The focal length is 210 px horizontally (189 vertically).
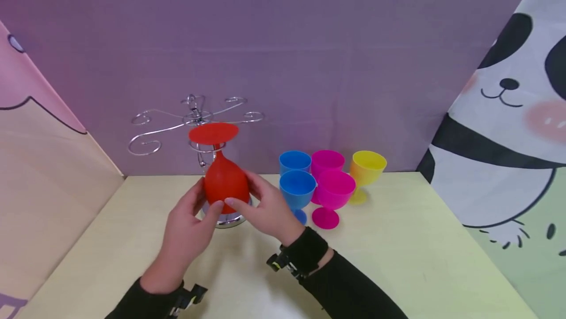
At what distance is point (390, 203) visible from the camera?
0.627 meters

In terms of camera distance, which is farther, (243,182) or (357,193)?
(357,193)

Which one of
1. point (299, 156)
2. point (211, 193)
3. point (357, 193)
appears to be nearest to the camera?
point (211, 193)

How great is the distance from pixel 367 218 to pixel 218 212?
0.418 metres

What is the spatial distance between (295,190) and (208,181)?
0.184m

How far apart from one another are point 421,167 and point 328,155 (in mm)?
405

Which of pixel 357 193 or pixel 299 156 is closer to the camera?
pixel 299 156

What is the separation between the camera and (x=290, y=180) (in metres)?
0.478

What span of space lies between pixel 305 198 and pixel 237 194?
163mm

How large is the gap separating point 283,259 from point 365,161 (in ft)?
1.097

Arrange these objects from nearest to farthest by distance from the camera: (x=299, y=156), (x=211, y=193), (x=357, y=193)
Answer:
1. (x=211, y=193)
2. (x=299, y=156)
3. (x=357, y=193)

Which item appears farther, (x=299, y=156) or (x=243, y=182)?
(x=299, y=156)

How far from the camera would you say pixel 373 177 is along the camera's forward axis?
0.553 metres

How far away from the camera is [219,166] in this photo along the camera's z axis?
0.365 m

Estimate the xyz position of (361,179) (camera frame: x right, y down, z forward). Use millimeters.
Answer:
(212, 54, 560)

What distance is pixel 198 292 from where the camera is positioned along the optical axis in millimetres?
363

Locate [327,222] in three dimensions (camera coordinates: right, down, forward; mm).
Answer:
(125, 189, 583)

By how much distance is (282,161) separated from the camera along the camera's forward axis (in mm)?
526

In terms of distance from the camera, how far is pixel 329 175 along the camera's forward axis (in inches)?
19.11

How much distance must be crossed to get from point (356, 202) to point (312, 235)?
31.2cm

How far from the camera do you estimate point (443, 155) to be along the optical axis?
65.6cm

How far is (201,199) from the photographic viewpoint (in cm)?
40.1

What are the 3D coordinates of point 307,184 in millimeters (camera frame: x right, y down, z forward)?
(57, 59, 470)
